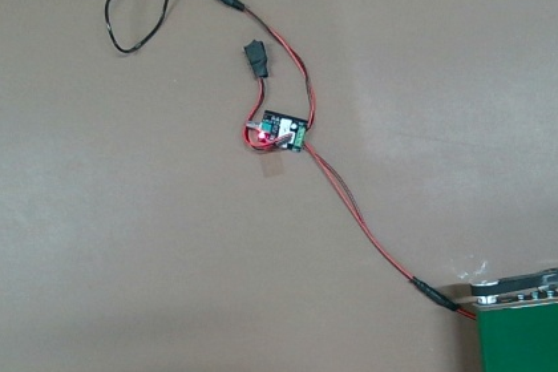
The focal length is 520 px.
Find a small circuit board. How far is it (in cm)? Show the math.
Pixel: (282, 128)
Endpoints: (261, 126), (304, 136)
Size in the image = sqrt((304 - 261)^2 + (136 - 126)^2) = 44 px
True size: about 4.8 cm
Distance = focal length * true size / size in the image = 520 * 4.8 / 44 = 56.7 cm
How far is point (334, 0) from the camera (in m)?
0.56
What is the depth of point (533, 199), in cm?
56.3
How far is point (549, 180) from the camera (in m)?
0.56
